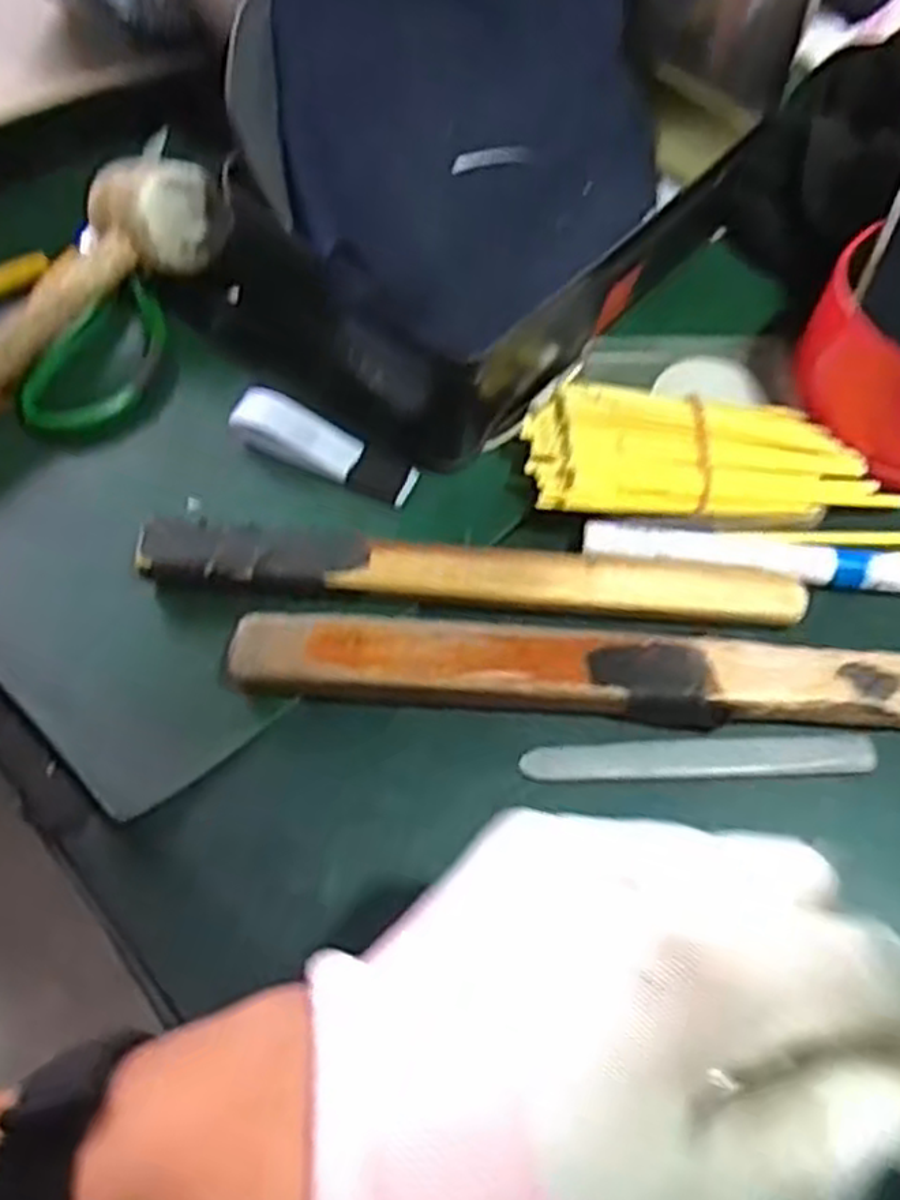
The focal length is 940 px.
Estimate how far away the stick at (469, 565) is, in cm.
37.2
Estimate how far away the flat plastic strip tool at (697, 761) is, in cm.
35.3
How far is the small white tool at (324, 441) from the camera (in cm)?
40.3
